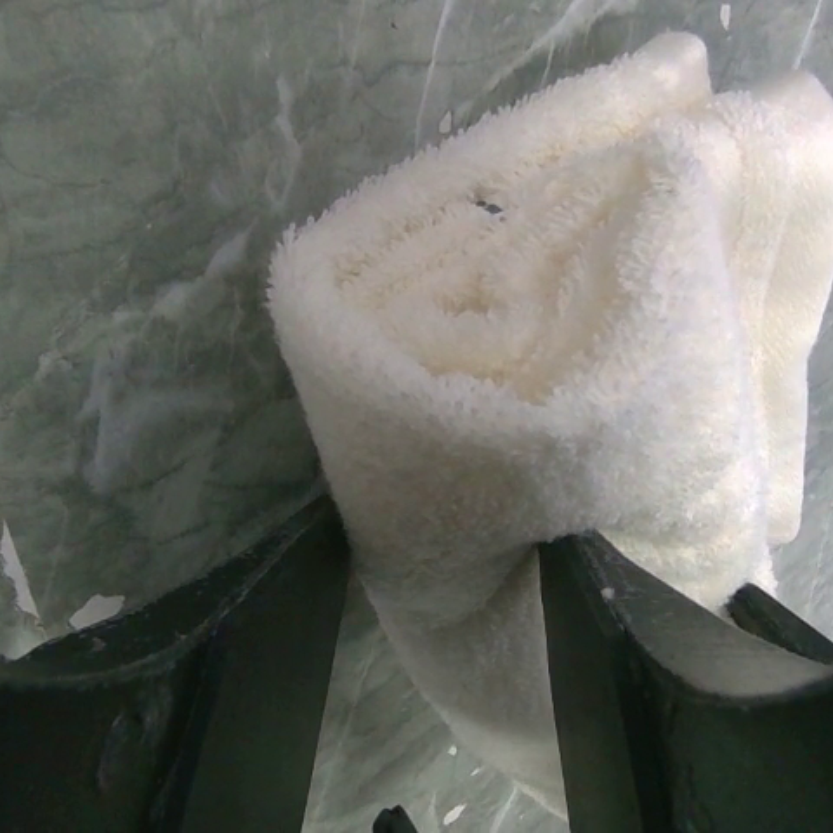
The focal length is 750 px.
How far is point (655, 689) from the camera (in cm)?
6.3
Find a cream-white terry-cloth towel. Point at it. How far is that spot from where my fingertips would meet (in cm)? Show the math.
Where the fingertips would meet: pixel (439, 509), depth: about 14.9 cm
Cream-white terry-cloth towel: pixel (552, 332), depth: about 11.8 cm
Ahead = object depth - fingertip depth = 11.8 - 14.9 = -3.1 cm
Right of the fingertips: about 1.9 cm
Down from the fingertips: about -3.1 cm
Distance = sqrt(ahead^2 + right^2 + down^2) = sqrt((-3.1)^2 + 1.9^2 + (-3.1)^2) = 4.8 cm
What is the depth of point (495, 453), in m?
0.116
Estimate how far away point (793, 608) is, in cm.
33.6
